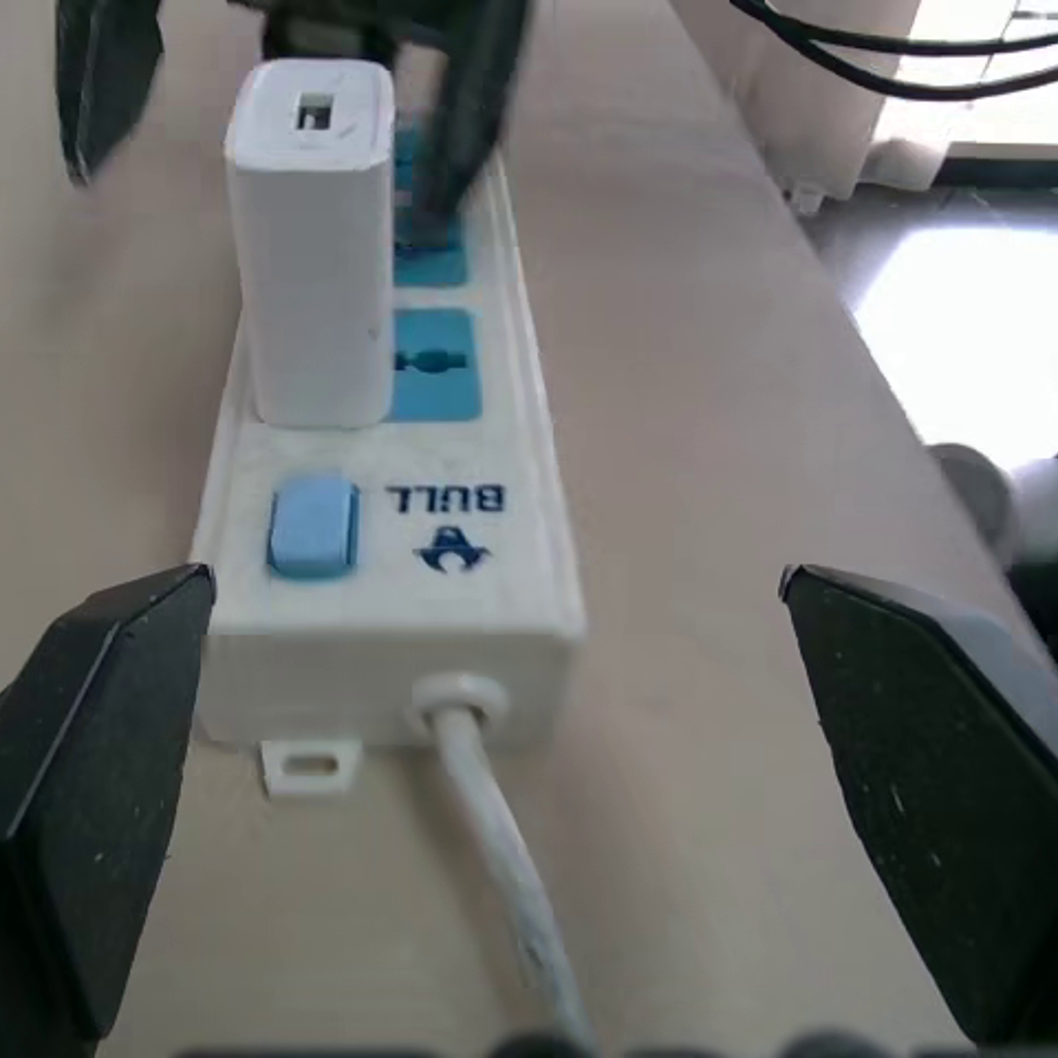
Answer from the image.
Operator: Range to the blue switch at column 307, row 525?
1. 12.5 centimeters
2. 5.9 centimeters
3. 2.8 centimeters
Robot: 1
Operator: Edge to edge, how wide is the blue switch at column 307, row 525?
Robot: 1.3 centimeters.
